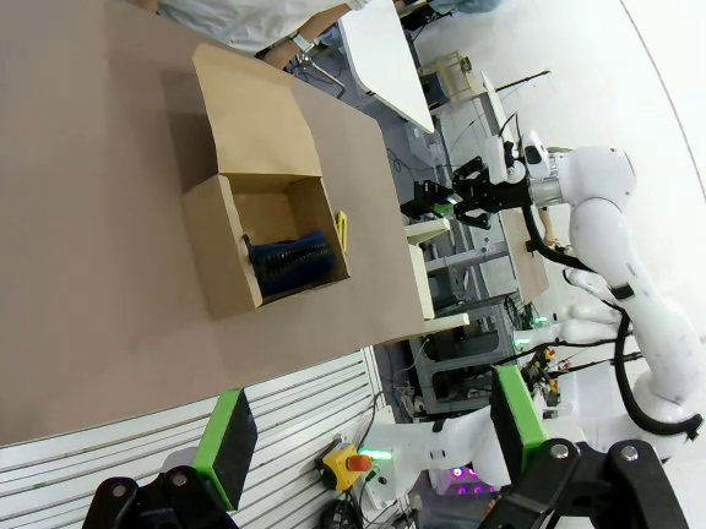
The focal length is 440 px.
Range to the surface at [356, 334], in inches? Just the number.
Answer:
34.4
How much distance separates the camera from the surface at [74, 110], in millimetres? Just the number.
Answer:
454
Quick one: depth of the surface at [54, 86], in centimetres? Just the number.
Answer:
43.1
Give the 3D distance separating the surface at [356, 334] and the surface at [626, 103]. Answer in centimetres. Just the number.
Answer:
406.3
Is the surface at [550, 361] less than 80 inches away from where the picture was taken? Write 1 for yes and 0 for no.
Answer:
0
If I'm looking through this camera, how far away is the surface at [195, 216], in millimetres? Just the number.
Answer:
579
